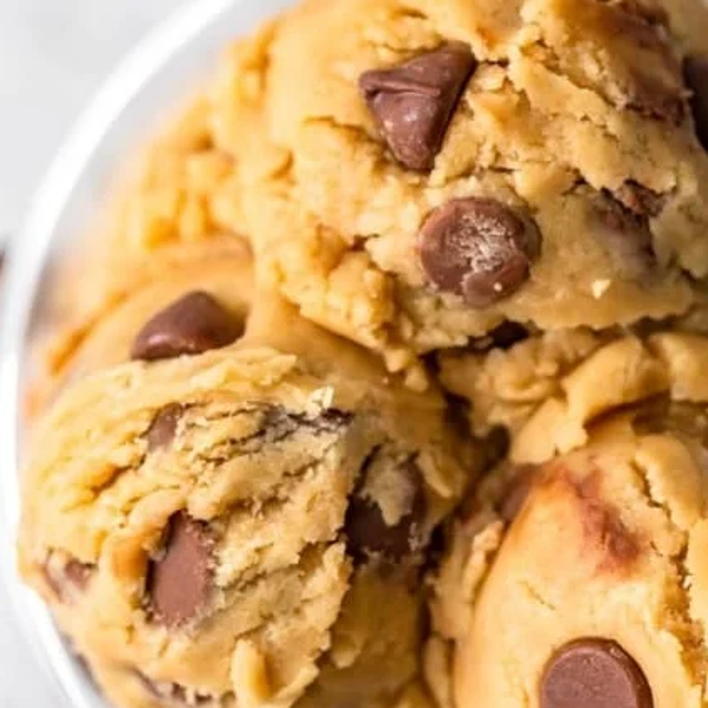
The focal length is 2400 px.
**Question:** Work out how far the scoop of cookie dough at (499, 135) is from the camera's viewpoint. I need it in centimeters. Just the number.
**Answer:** 19.6

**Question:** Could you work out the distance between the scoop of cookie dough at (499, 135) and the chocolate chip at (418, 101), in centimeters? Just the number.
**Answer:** 0.7

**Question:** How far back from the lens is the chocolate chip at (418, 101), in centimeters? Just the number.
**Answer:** 19.5

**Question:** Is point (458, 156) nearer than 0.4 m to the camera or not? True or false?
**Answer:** True.

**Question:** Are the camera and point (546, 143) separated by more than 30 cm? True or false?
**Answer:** False.

